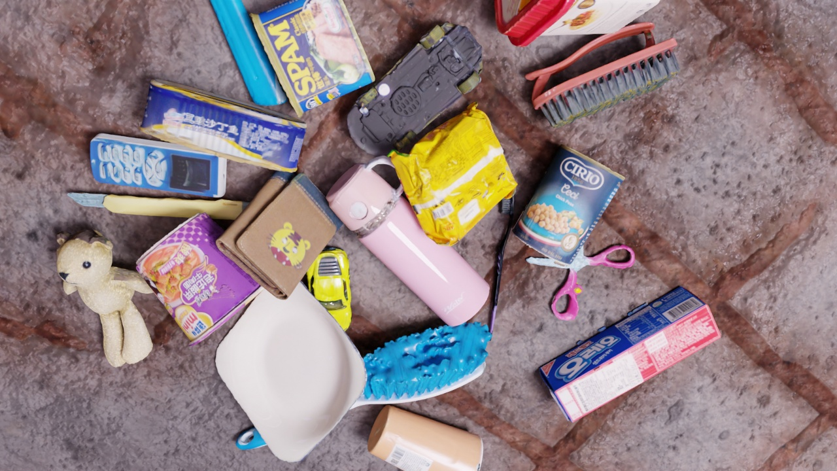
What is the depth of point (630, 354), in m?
0.695
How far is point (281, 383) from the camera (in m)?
0.631
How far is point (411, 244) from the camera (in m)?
0.602
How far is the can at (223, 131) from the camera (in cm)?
57.3
